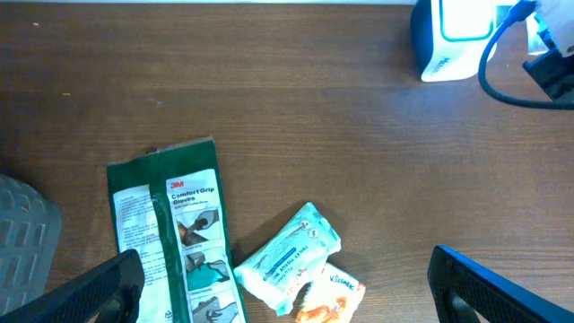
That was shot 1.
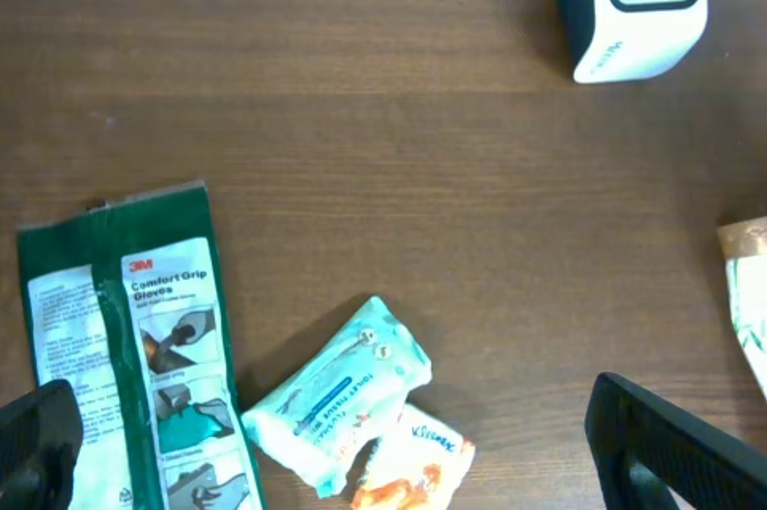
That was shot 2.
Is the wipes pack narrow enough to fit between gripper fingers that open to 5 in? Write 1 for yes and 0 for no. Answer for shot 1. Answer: 1
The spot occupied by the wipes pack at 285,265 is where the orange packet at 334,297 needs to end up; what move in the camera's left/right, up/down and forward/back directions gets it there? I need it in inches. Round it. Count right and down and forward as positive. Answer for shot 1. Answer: -2, -2, +0
